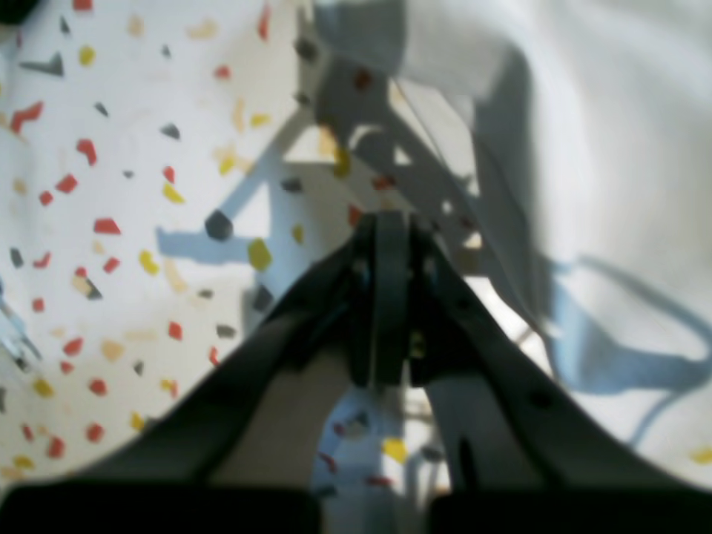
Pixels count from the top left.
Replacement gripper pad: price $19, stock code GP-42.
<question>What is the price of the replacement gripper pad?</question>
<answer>$19</answer>
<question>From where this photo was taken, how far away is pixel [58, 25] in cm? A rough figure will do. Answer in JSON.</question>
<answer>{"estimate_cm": 19}</answer>
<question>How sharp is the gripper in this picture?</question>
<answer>Blurry and out of focus</answer>
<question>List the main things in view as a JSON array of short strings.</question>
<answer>["black gripper", "white cloth-like item", "white surface with coloured flecks"]</answer>
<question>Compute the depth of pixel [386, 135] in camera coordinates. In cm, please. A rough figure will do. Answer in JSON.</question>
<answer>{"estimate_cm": 17}</answer>
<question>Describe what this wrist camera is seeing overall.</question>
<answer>A dark gripper reaches in from the bottom of the view over a white surface speckled with red, yellow, grey and tan flecks. A plain white cloth-like item lies on the right. Shadows fall across both the surface and the white item.</answer>
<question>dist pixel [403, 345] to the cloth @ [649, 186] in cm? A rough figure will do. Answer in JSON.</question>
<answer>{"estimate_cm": 12}</answer>
